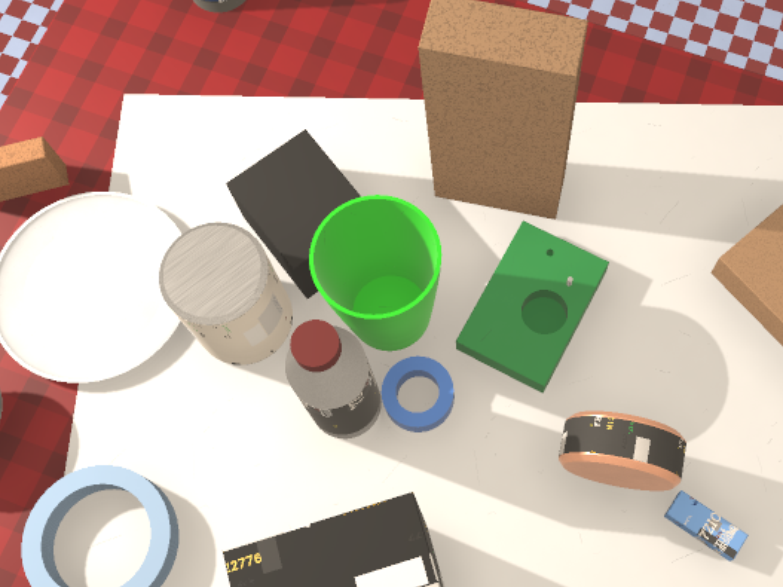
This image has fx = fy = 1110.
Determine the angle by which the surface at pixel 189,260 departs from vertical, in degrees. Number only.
90
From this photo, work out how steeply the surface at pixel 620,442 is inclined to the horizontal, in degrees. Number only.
7
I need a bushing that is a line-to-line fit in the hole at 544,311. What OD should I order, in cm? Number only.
3.5
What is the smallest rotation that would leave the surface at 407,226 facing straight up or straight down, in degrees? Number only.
84
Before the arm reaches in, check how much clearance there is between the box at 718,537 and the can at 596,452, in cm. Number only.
1.1
